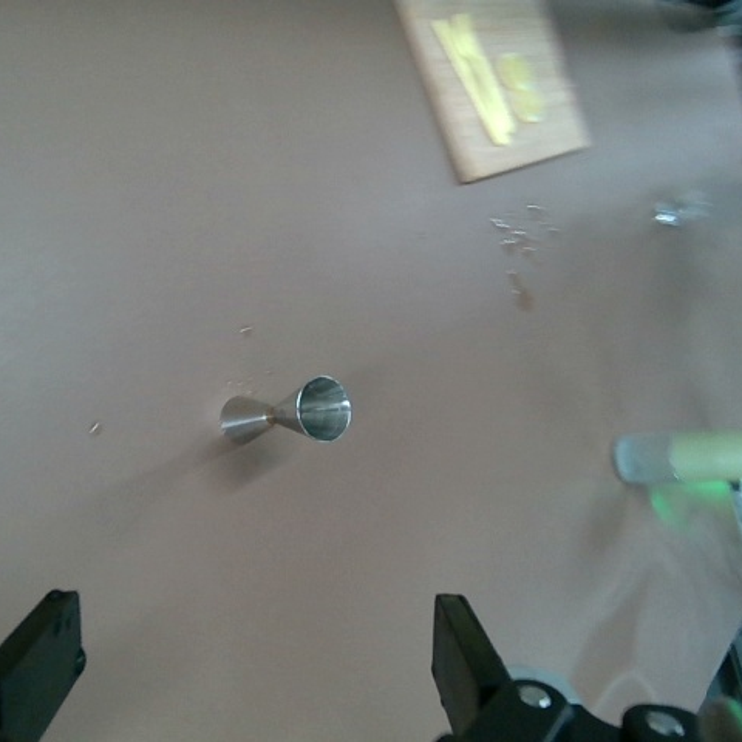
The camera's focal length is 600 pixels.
- Is the robot's tool lined up with the metal jigger, allowing 5 cm of error?
- Yes
- In the approach direction, what's the distance between the fingertips and the metal jigger? (Unit: centimeters)
- 26.9 cm
